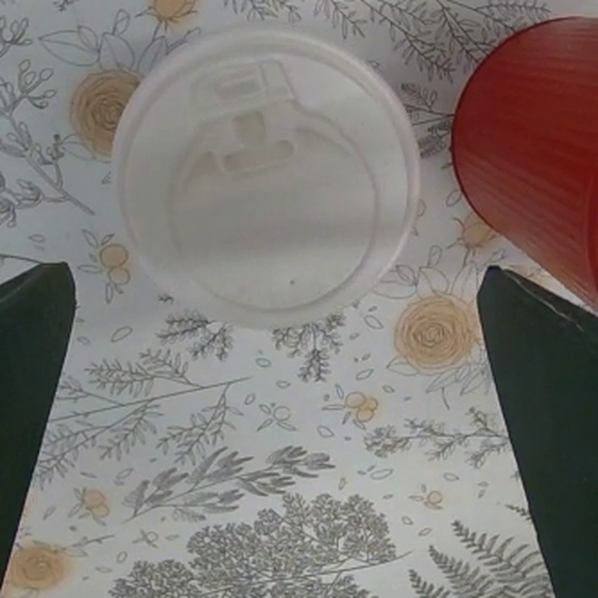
Prompt: In the camera image, with column numbers increasing leftward, does the red cup have a smaller or larger column number than the gripper?
(A) larger (B) smaller
Response: B

Prompt: In a left-right mirrored copy of the photo, which side of the red cup is the white lid on, right or left?
(A) right (B) left
Response: A

